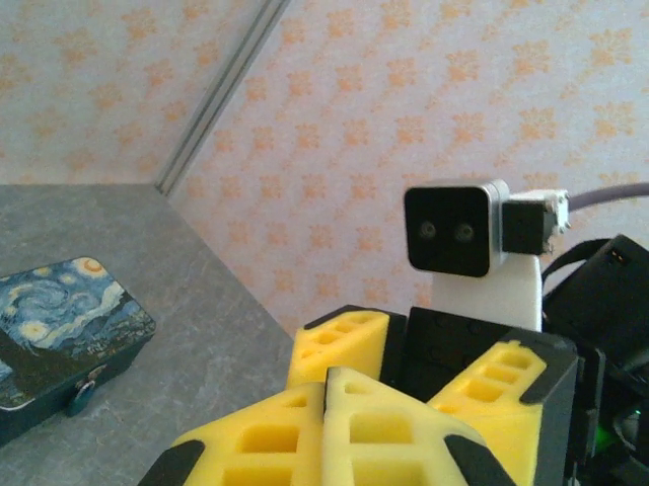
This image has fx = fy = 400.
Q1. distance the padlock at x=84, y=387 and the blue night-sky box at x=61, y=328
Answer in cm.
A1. approx. 6.4 cm

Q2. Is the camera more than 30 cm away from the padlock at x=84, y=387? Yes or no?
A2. yes

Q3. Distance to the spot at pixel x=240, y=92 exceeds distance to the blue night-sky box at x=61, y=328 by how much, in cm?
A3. approx. 39.1 cm

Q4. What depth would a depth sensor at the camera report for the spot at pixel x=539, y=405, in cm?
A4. approx. 10.6 cm

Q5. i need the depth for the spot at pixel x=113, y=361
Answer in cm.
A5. approx. 41.5 cm

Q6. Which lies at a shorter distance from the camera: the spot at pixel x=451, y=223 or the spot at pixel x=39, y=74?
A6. the spot at pixel x=451, y=223

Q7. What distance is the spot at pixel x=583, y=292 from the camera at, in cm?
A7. approx. 20.9 cm

